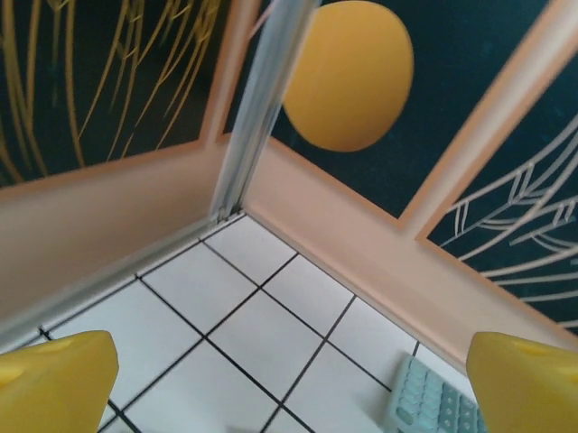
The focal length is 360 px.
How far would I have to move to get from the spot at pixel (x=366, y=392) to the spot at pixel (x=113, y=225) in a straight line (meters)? Roughly 0.322 meters.
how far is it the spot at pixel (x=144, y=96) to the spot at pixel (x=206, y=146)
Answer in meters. It comes to 0.124 meters.
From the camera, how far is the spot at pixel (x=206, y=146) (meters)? Its depth is about 0.453 meters.
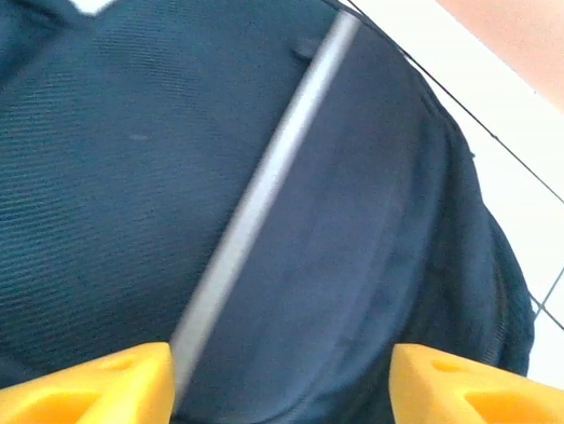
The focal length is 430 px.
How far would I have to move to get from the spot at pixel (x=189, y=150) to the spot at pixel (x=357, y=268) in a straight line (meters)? Roughly 0.087 meters.
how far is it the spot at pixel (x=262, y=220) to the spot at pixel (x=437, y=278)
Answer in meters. It comes to 0.091 meters.
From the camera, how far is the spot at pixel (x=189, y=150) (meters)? Its depth is about 0.177 meters.
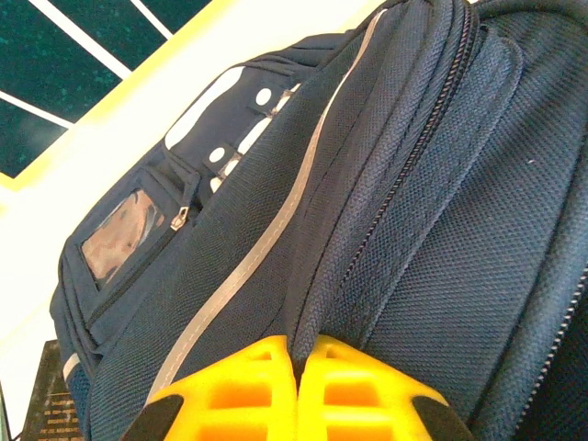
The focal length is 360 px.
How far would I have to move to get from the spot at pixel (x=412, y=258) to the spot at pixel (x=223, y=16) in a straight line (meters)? Roughly 0.367 meters.
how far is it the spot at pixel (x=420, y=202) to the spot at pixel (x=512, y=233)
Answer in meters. It comes to 0.021 meters.
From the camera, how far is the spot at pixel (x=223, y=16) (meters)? Its depth is about 0.365 meters.
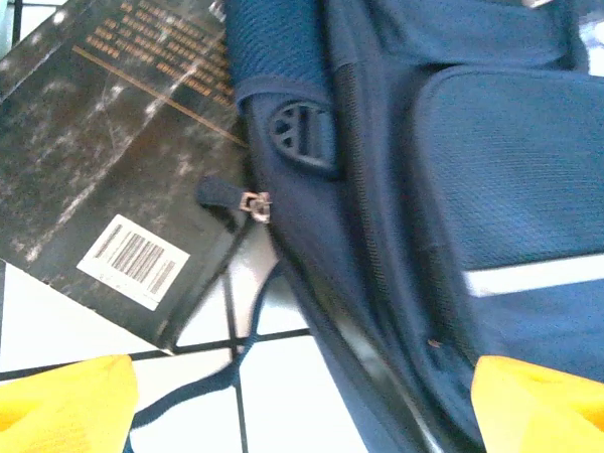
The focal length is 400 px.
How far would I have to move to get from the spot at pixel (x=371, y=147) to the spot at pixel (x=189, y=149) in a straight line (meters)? Roughly 0.089 meters.
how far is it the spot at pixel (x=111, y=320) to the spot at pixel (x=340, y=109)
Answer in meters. It comes to 0.133 meters.
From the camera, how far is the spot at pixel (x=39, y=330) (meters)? Its depth is about 0.169 meters.
